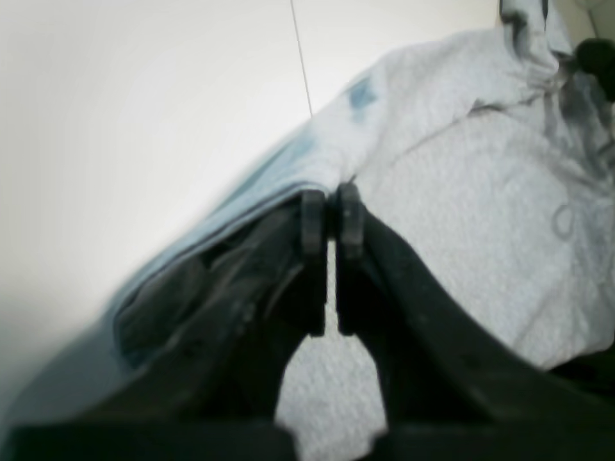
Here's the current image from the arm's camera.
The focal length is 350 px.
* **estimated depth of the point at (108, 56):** 9.0 in.
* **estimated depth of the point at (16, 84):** 8.0 in.
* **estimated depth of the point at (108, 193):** 8.2 in.
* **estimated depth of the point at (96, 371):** 7.1 in.
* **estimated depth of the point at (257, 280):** 3.2 in.
